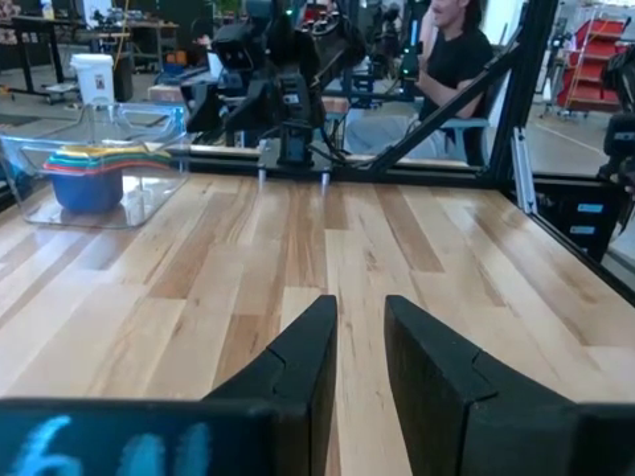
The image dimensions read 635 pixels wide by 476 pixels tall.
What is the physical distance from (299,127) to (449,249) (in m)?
0.33

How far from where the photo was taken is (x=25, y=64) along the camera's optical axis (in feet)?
13.86

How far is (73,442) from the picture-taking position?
36 mm

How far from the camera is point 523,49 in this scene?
0.66 metres

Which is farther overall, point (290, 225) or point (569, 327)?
point (290, 225)

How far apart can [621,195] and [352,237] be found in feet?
1.85

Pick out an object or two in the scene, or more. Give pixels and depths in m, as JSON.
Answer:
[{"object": "table", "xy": [351, 265], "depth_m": 0.479}]

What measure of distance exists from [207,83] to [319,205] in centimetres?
22.6

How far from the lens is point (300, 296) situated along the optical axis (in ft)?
1.37

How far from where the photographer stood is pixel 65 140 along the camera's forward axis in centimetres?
48.2

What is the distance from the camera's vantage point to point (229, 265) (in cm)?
46.2

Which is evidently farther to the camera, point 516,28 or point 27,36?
point 27,36

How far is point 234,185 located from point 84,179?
9.78 inches

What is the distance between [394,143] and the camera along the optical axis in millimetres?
743

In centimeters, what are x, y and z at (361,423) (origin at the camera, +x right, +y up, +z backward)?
(3.0, -12.3, -28.2)

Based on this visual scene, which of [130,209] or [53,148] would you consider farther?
[130,209]

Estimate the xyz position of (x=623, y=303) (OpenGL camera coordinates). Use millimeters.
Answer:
(322, -69, -438)

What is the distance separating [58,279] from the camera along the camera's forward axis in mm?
415
